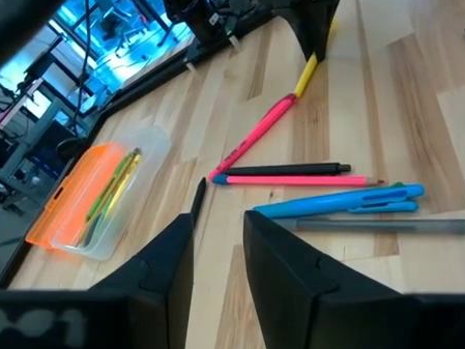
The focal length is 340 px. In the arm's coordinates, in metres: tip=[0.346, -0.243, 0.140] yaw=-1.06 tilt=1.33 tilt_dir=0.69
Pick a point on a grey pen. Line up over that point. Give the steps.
Grey pen: at (422, 227)
Going straight down, the gripper lands: below the image
Gap right in the image ≈ 0.067 m
Gap up in the image ≈ 0.069 m
Image right, in the arm's axes = (cos(yaw), sin(yaw)) = (cos(-1.06), sin(-1.06)) = (0.489, -0.872)
Image up, in the arm's axes = (-sin(yaw), cos(yaw)) = (0.872, 0.489)
Move = gap right × image right + gap up × image up = 0.067 × (0.489, -0.872) + 0.069 × (0.872, 0.489) = (0.093, -0.025) m
New position = tip + move = (0.346, -0.243) + (0.093, -0.025) = (0.439, -0.268) m
Distance to move = √(0.093² + (-0.025)²) = 0.096 m
Lined up to begin with (within 0.02 m)? 0.096 ≥ 0.02, so no
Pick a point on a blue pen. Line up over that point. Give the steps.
Blue pen: at (385, 199)
Going straight down, the gripper lands: below the image
Gap right in the image ≈ 0.058 m
Gap up in the image ≈ 0.096 m
Image right, in the arm's axes = (cos(yaw), sin(yaw)) = (cos(-1.06), sin(-1.06)) = (0.489, -0.872)
Image up, in the arm's axes = (-sin(yaw), cos(yaw)) = (0.872, 0.489)
Move = gap right × image right + gap up × image up = 0.058 × (0.489, -0.872) + 0.096 × (0.872, 0.489) = (0.112, -0.004) m
New position = tip + move = (0.346, -0.243) + (0.112, -0.004) = (0.458, -0.247) m
Distance to move = √(0.112² + (-0.004)²) = 0.112 m
Lined up to begin with (within 0.02 m)? 0.112 ≥ 0.02, so no
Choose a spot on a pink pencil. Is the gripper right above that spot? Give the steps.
Pink pencil: at (282, 106)
Going straight down, the gripper lands: below the image
Gap right in the image ≈ 0.022 m
Gap up in the image ≈ 0.278 m
Image right, in the arm's axes = (cos(yaw), sin(yaw)) = (cos(-1.06), sin(-1.06)) = (0.489, -0.872)
Image up, in the arm's axes = (-sin(yaw), cos(yaw)) = (0.872, 0.489)
Move = gap right × image right + gap up × image up = 0.022 × (0.489, -0.872) + 0.278 × (0.872, 0.489) = (0.253, 0.117) m
New position = tip + move = (0.346, -0.243) + (0.253, 0.117) = (0.599, -0.126) m
Distance to move = √(0.253² + 0.117²) = 0.279 m
Lined up (within 0.02 m)? 0.279 ≥ 0.02, so no
